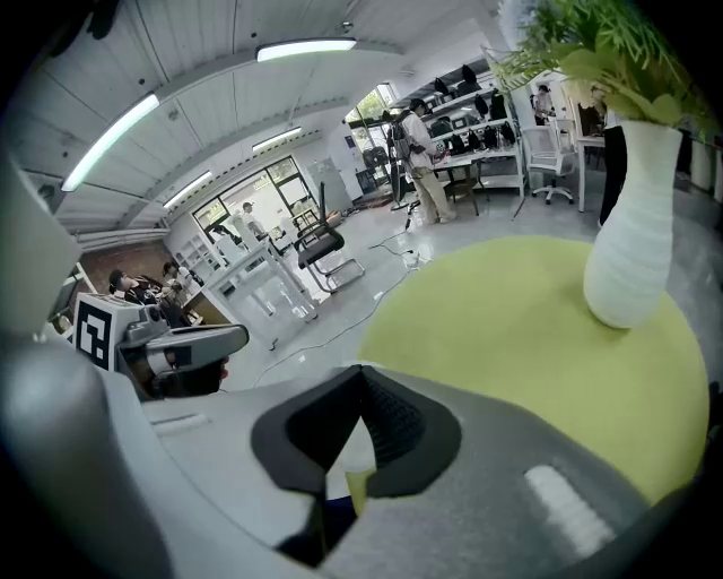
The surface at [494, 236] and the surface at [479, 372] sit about 65.2 inches from each other.
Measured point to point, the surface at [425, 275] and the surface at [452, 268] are 1.9 inches apart.
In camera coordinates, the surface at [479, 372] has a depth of 5.6 inches.
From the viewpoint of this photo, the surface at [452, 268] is 10.9 inches away.
